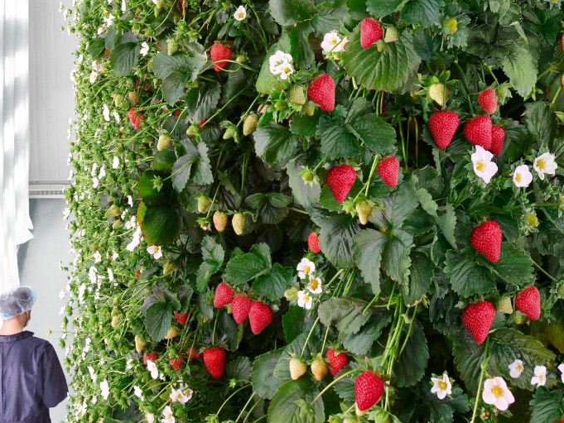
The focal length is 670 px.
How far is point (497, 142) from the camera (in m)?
0.801
